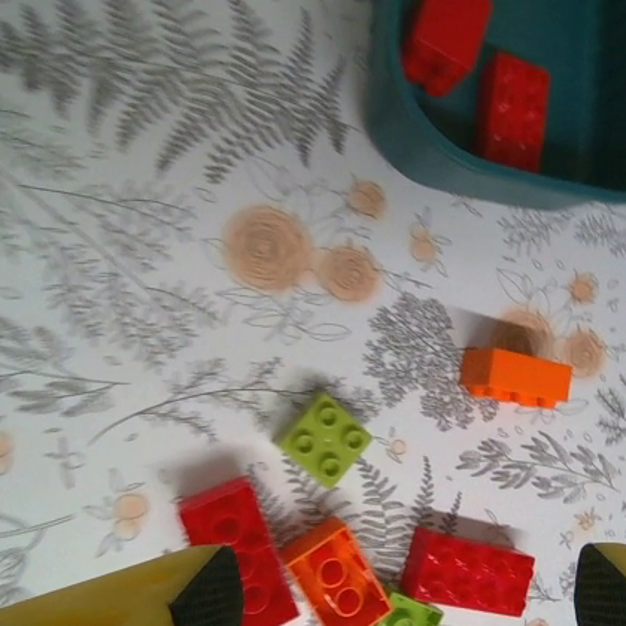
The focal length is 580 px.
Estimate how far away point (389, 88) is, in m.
0.24
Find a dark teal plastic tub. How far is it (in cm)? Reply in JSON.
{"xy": [619, 58], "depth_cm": 32.5}
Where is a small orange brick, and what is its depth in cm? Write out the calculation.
Position in the image: (497, 373)
Endpoints: (463, 368), (568, 387)
Span in pixels = sqrt((568 - 463)^2 + (387 - 368)^2) = 107 px
Physical span: about 5.4 cm
Distance from the camera = focal length * physical span / span in pixels = 580 * 5.4 / 107 = 29.3 cm
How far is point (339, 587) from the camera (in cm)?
26.1
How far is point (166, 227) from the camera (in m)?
0.26
